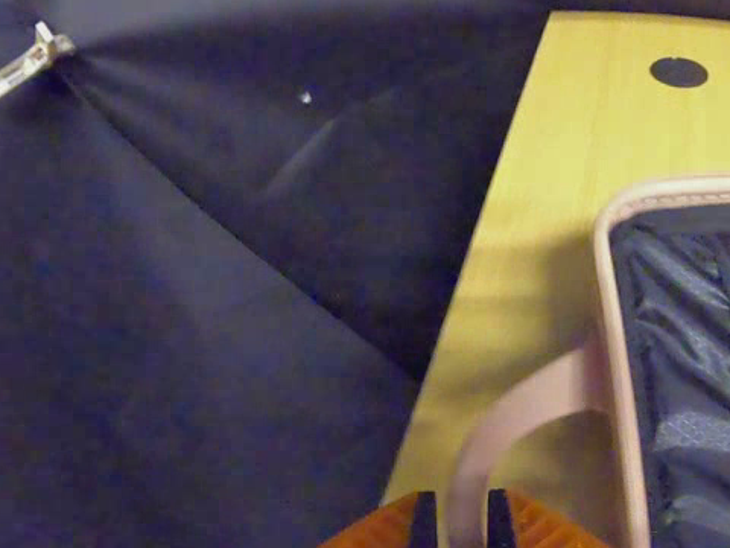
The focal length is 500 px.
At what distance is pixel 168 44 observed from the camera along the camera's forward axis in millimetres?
362

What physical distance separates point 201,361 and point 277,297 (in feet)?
0.301

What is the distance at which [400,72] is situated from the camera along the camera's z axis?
0.461 meters

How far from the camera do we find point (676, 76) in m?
0.321

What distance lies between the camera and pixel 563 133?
32.7 cm

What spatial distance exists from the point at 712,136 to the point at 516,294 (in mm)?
206

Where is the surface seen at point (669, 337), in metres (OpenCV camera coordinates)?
(0.122, 0.030, 0.170)

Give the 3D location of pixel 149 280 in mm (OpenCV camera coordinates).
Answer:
(-165, 5, 349)

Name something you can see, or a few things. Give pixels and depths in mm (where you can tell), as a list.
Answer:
- handle [501, 436]
- table [554, 177]: 307 mm

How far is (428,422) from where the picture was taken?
0.249m

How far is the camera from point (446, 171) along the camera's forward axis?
20.44 inches

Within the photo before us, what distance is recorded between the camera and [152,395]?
0.340 metres

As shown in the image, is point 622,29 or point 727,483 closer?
point 727,483

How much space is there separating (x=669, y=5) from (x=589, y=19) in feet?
0.292

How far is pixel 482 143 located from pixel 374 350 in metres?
0.282

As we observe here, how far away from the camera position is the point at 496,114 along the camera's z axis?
0.510 meters

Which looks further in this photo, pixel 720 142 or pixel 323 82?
pixel 323 82

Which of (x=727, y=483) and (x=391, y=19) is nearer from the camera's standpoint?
(x=727, y=483)
